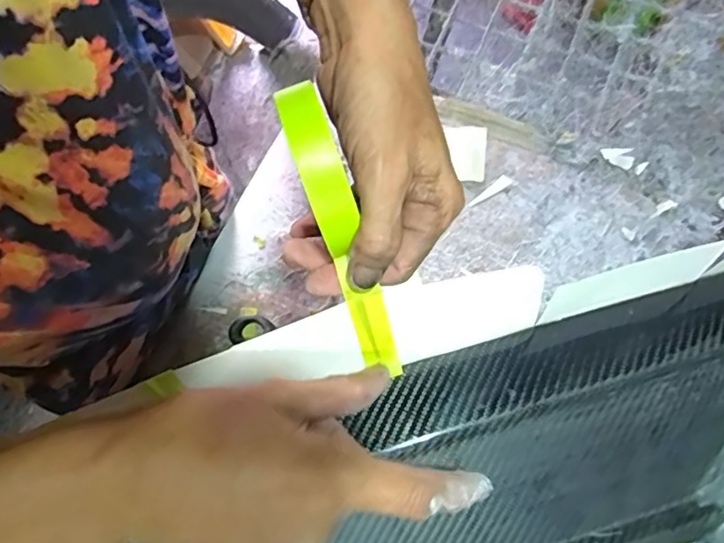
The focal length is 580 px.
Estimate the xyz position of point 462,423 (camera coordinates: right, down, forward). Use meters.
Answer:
(0.052, 0.079, 0.303)

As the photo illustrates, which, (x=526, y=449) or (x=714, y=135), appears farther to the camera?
(x=714, y=135)

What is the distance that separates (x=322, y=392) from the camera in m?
0.262

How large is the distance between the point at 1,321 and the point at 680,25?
812 millimetres

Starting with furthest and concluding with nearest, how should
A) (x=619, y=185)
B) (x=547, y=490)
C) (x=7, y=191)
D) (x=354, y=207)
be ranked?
1. (x=619, y=185)
2. (x=547, y=490)
3. (x=7, y=191)
4. (x=354, y=207)

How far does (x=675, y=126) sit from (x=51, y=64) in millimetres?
683

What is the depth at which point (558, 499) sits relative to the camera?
12.77 inches

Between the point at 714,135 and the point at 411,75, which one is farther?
the point at 714,135

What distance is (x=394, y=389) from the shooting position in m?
0.317

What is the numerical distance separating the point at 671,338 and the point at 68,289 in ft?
1.146

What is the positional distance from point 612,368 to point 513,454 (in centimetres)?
7.2

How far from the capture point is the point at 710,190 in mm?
676

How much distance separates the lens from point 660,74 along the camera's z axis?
2.392 feet

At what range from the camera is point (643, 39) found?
2.417ft

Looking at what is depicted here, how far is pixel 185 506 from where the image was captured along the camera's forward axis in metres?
0.225

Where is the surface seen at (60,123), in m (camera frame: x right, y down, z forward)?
(-0.151, -0.074, 0.291)

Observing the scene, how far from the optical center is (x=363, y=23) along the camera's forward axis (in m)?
0.249

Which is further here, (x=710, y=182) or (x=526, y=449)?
(x=710, y=182)

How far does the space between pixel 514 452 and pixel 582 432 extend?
0.040 metres

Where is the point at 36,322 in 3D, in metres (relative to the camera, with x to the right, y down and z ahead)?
(-0.197, 0.031, 0.352)

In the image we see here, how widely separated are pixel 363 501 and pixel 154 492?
0.080 metres

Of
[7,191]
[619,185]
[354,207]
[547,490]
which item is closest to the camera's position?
[354,207]

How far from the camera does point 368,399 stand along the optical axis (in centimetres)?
26.9
